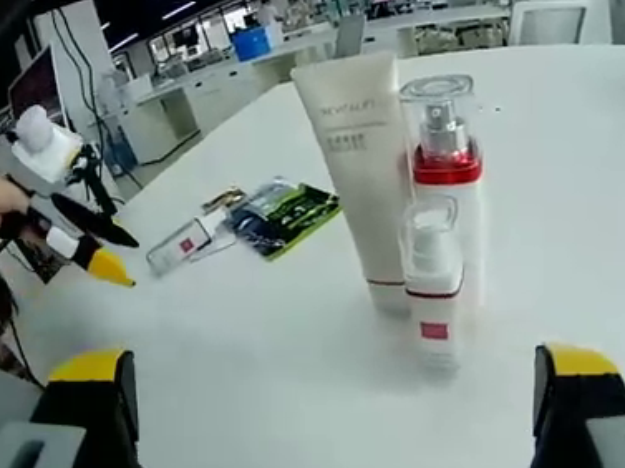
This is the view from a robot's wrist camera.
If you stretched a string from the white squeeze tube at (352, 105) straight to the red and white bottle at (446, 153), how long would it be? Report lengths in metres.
Estimated: 0.057 m.

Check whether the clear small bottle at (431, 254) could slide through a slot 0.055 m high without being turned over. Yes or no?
no

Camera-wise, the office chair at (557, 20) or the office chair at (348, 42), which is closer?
The office chair at (557, 20) is the nearer one.

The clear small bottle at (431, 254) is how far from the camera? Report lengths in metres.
Its depth is about 0.153 m.

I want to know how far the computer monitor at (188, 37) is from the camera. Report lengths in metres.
About 4.935 m.

